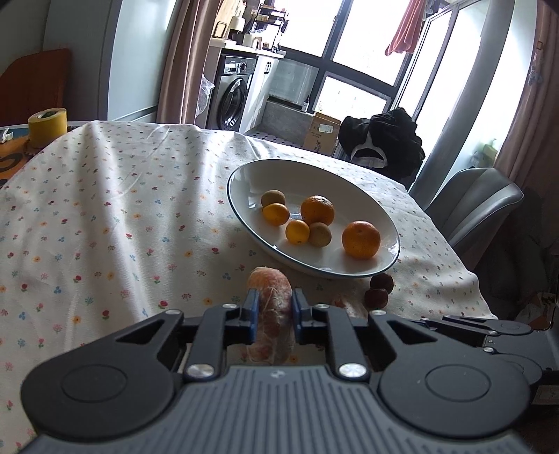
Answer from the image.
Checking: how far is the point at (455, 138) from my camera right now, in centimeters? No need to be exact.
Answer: Looks like 100 cm.
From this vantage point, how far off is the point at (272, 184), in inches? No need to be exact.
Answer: About 13 in.
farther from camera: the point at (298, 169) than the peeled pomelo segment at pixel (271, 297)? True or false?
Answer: True
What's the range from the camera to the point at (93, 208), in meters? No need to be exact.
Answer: Estimated at 0.22 m.
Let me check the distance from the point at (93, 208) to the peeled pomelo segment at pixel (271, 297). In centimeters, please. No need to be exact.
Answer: I'd say 21 cm.
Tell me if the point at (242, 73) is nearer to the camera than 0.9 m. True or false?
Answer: False
